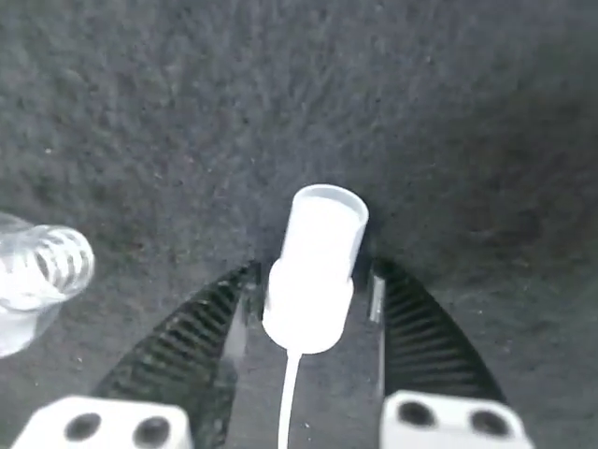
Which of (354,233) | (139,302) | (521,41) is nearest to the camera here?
(521,41)

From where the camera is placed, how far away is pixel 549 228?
4.02 inches

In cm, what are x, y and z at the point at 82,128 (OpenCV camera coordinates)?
(-5.5, -2.4, 10.4)

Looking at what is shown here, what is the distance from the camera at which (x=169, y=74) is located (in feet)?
0.301

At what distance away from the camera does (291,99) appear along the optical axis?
91 millimetres

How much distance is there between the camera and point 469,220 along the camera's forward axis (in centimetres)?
10.4

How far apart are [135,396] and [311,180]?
0.060 m

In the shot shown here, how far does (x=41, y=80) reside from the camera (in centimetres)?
9.7

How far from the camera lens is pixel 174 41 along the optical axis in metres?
0.087

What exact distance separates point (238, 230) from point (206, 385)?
1.72 inches

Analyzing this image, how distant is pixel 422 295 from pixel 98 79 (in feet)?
0.300

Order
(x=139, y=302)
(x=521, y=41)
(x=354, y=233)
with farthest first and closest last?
1. (x=139, y=302)
2. (x=354, y=233)
3. (x=521, y=41)

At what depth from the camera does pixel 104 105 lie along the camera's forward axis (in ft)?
0.325

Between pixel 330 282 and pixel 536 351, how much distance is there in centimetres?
7.4

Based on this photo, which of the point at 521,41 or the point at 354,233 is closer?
the point at 521,41

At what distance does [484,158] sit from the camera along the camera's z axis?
93mm

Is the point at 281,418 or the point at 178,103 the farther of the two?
the point at 281,418

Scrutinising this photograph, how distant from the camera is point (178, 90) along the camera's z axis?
9.4cm

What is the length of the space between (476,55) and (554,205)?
0.041 meters

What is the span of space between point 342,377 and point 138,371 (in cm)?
8.7

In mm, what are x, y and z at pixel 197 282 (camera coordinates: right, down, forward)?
(-35, 19, 135)

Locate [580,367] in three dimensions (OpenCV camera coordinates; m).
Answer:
(0.087, 0.045, 0.133)

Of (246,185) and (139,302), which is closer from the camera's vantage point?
(246,185)
